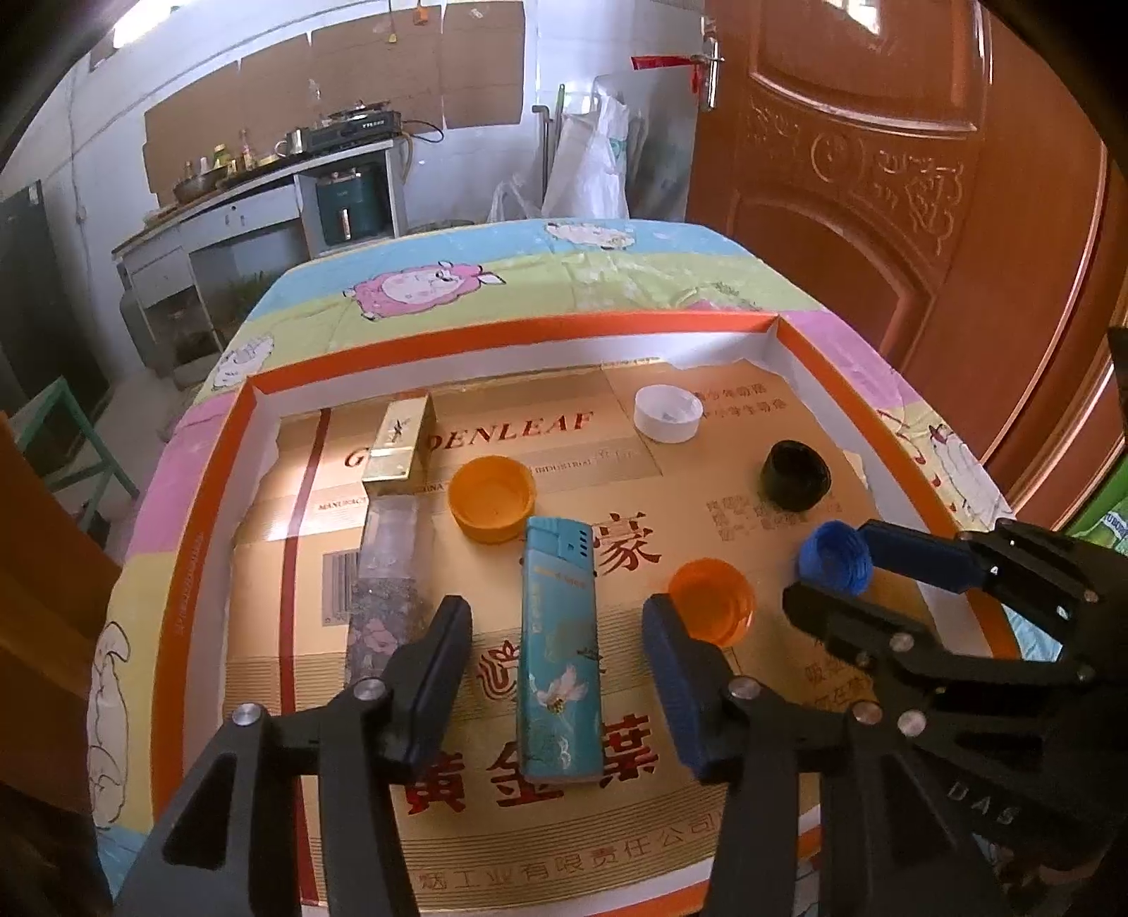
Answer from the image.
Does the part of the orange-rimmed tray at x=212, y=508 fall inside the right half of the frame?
No.

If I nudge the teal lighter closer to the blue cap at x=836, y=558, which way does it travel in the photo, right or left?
Right.

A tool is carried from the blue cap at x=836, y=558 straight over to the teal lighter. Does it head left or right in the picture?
Left.

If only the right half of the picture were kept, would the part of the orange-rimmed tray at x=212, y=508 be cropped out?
Yes.

